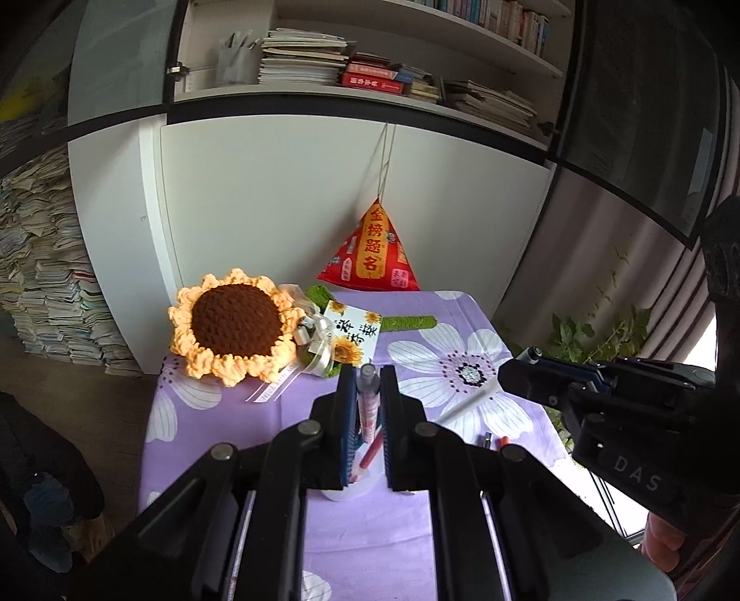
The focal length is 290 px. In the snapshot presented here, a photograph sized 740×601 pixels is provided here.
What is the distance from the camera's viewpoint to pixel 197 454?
25.5cm

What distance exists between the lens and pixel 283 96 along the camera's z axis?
45.3 centimetres

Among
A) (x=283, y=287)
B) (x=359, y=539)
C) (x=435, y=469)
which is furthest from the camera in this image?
(x=283, y=287)

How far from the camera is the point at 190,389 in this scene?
320 mm

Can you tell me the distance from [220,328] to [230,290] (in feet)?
0.20

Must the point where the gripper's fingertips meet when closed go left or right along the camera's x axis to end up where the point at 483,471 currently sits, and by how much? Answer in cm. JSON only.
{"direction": "right", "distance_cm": 3.1}

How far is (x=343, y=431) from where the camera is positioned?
7.8 centimetres

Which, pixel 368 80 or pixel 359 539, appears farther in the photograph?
pixel 368 80

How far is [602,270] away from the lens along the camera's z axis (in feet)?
2.01

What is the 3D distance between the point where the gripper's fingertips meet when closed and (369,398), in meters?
0.02

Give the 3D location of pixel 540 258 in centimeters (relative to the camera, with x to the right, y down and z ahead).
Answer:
(58.7, -15.2, 85.2)

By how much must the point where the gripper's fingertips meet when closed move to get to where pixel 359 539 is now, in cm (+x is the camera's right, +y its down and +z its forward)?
(-1.3, 21.5, 9.0)

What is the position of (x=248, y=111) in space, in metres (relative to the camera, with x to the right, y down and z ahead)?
(-0.255, -0.395, 0.449)

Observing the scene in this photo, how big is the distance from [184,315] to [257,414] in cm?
17.7

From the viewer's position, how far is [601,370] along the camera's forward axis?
111 millimetres

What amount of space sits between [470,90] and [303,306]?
74.2 cm

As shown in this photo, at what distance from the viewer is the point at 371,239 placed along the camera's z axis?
588 millimetres

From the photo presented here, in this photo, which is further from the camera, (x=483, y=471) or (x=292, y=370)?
(x=292, y=370)

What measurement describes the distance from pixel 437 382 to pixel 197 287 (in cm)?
40.0

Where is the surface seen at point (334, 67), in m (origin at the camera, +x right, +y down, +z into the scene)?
(-0.081, -0.515, 0.460)

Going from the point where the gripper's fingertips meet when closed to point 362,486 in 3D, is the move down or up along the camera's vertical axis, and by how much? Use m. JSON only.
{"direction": "down", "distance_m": 0.173}

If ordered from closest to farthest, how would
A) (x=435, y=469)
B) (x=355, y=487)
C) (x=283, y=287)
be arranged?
(x=435, y=469), (x=355, y=487), (x=283, y=287)

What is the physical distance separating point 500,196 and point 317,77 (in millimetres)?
574

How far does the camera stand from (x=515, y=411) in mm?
380

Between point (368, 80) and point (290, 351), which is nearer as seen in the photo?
point (290, 351)

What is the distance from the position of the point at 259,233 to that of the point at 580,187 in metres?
0.93

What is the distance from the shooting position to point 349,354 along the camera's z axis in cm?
39.5
